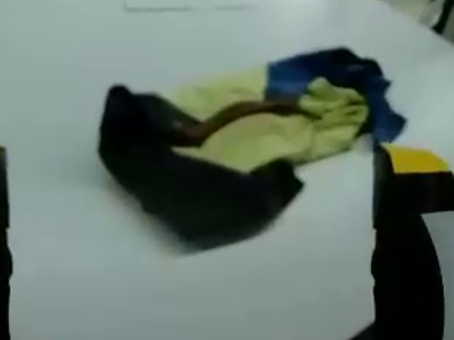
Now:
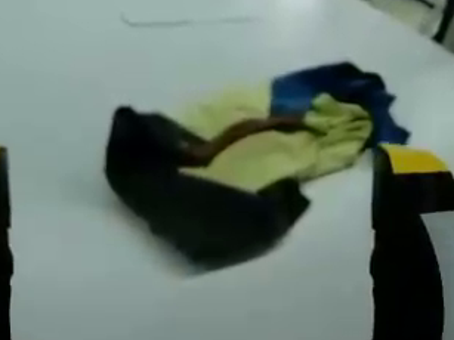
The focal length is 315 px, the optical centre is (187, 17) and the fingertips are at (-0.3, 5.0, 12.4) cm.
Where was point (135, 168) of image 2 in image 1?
[129, 148]
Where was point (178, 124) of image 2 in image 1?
[172, 105]
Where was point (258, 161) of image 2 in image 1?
[251, 143]
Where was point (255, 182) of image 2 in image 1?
[247, 162]
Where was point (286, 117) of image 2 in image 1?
[281, 100]
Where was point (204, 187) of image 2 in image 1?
[198, 167]
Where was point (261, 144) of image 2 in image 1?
[255, 125]
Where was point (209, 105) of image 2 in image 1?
[205, 87]
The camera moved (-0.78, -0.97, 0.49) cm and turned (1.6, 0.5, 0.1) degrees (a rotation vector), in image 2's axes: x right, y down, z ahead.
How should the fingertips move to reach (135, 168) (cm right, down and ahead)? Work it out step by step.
Same point in image 1: (129, 148)
Lens distortion: too large to triangulate
Depth ≈ 24.2 cm
Right of the camera ≈ -4.4 cm
Down from the camera ≈ 12.8 cm
From the fingertips = (right, down, depth) - fingertips = (-4.4, 12.8, 24.2) - (-0.3, 5.0, 12.4) = (-4.1, 7.8, 11.8) cm
Between the fingers? no
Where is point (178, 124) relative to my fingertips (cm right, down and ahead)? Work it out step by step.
Same point in image 1: (172, 105)
Lens distortion: small
Corrected for the turn = (172, 105) rotated by (-1.6, -0.5, -0.1) degrees = (169, 115)
Parallax in x = 169 - 178 = -9 px, too small to triangulate
Depth ≈ 30.2 cm
Right of the camera ≈ -0.9 cm
Down from the camera ≈ 10.7 cm
From the fingertips = (right, down, depth) - fingertips = (-0.9, 10.7, 30.2) - (-0.3, 5.0, 12.4) = (-0.6, 5.7, 17.8) cm
Between the fingers? no
